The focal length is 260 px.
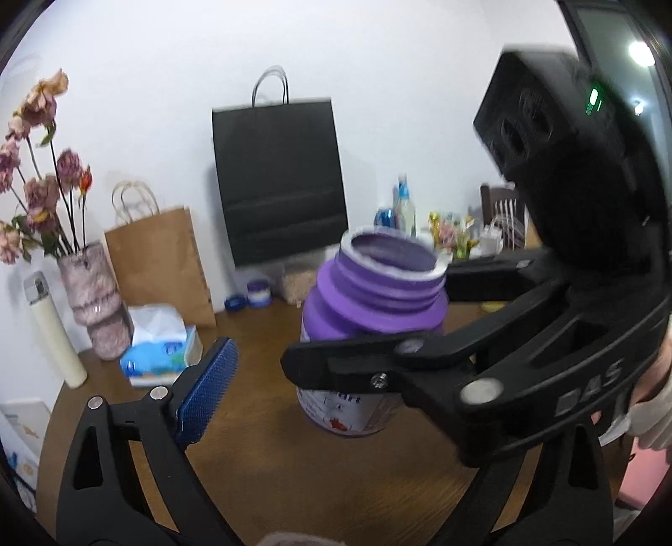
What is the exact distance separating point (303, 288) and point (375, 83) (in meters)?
0.639

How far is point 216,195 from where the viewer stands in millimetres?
530

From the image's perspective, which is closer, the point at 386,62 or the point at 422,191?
the point at 386,62

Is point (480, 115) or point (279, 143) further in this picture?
point (279, 143)

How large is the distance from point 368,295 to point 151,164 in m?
0.591

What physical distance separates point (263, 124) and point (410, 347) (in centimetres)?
49.7

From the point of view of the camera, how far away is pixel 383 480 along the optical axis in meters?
0.190

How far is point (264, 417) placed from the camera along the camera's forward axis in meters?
0.285

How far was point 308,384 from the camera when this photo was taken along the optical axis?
85 millimetres

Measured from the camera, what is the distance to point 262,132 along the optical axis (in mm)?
433

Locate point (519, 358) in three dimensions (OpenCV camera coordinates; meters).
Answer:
(0.038, 0.018, 0.041)

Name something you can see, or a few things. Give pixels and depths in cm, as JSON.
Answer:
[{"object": "brown table", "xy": [261, 454], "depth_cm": 23.0}, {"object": "purple cup", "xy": [370, 302], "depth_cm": 8.0}]

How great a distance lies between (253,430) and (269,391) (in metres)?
0.074

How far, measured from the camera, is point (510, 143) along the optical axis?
90mm

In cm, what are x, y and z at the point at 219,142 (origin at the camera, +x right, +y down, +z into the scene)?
(-21.6, -23.6, 40.8)

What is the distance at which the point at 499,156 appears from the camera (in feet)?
0.351

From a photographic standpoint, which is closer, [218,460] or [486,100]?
[486,100]

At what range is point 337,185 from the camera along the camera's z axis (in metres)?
0.518
